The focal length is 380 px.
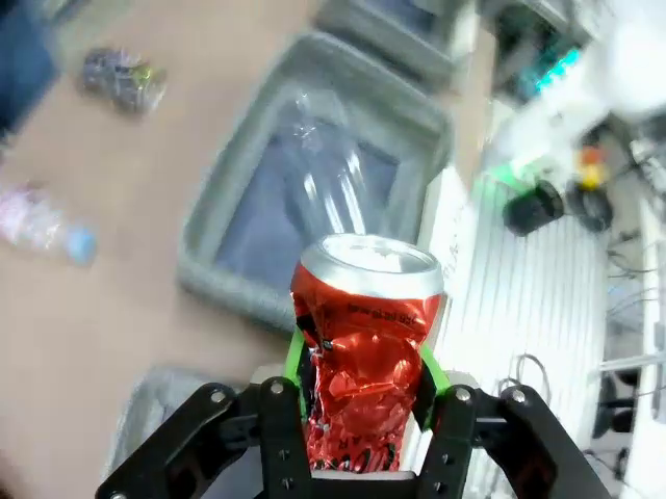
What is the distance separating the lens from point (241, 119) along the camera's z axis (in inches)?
12.30

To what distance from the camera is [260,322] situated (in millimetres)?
379

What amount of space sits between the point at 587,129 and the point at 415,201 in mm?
442

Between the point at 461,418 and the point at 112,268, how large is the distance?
37.1cm

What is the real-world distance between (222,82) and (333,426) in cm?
45.3

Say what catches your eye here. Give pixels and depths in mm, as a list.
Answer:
- red dented can (364, 313): 119 mm

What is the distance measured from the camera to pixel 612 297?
0.72 meters

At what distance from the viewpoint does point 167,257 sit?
1.218ft

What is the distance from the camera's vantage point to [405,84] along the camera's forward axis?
0.40 meters

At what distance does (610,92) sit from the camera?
46.0 cm

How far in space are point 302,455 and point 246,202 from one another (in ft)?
1.14

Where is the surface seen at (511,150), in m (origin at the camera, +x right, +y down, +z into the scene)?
(0.368, -0.216, 0.699)

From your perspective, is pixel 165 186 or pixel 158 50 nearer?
pixel 165 186

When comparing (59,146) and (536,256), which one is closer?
(59,146)

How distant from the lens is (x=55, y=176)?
0.35m

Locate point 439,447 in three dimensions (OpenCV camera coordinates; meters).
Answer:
(0.028, 0.050, 0.087)

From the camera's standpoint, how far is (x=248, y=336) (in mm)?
372

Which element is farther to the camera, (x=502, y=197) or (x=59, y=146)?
(x=502, y=197)
